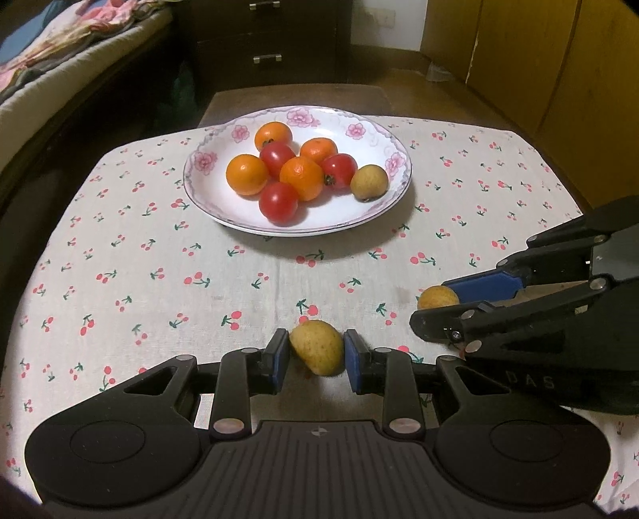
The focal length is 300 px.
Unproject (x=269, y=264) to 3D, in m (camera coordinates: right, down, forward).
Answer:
(-0.034, -0.003, 0.203)

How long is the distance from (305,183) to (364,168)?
0.150ft

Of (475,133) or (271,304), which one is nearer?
(271,304)

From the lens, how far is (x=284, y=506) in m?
0.04

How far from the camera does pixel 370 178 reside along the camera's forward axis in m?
0.21

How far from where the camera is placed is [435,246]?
0.709 ft

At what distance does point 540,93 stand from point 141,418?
0.98 m

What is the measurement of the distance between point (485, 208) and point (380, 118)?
16.1cm

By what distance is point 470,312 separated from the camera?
127 mm

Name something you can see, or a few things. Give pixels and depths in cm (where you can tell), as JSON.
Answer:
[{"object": "small yellow-brown fruit", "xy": [317, 347], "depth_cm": 14.0}, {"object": "flowered plate", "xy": [223, 207]}]

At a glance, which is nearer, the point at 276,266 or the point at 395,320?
the point at 395,320

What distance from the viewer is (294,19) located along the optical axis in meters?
0.69

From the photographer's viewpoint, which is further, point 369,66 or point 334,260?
point 369,66

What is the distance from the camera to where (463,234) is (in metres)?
0.22

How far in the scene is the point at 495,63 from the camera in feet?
2.23

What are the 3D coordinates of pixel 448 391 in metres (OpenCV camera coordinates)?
(0.039, 0.036, 0.078)

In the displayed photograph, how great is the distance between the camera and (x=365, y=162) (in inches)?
10.20

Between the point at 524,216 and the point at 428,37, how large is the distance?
4.231 feet
